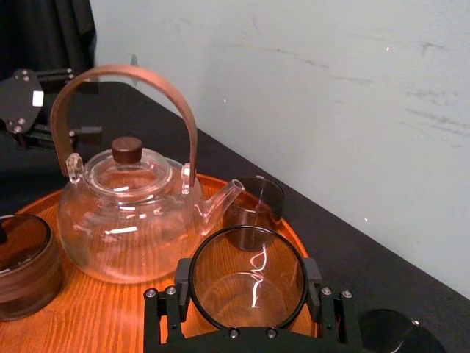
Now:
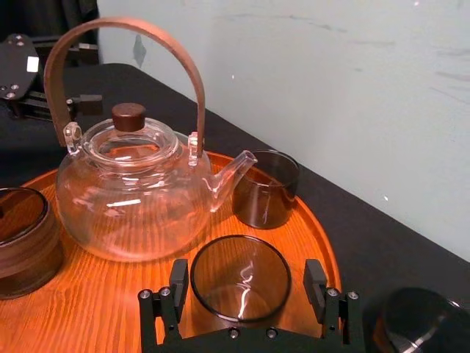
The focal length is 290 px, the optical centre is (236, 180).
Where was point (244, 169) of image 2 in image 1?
[232, 196]
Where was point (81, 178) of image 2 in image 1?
[81, 206]
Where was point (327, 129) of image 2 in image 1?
[311, 153]
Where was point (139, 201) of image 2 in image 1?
[135, 228]
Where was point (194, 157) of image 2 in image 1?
[187, 186]
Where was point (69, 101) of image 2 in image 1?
[71, 133]
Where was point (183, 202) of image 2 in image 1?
[177, 225]
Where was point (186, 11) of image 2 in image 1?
[181, 37]
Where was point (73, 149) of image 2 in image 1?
[74, 178]
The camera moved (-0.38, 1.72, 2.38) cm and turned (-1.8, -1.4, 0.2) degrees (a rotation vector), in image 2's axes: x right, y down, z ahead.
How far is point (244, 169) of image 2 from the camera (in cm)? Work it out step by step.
Same point in image 1: (232, 196)
Lens distortion: small
Corrected for the turn = (232, 196) rotated by (1.8, 1.4, -0.2) degrees = (239, 187)
Shift in y = 187 − 169 = 18 px
Pixels from centre = 187 − 180 = 7 px
Depth = (focal length × move down − pixels from centre × move ahead) / shift = (290 × 1.72 − 7 × 2.38) / 18 = (498.8 − 16.66) / 18 = 482.14 / 18 = 26.8 cm
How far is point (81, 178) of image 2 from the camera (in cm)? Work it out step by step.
Same point in image 1: (81, 206)
Lens distortion: small
Corrected for the turn = (81, 206) rotated by (1.8, 1.4, -0.2) degrees = (90, 197)
Shift in y = 197 − 178 = 19 px
Pixels from centre = 197 − 180 = 17 px
Depth = (focal length × move down − pixels from centre × move ahead) / shift = (290 × 1.72 − 17 × 2.38) / 19 = (498.8 − 40.46) / 19 = 458.34 / 19 = 24.1 cm
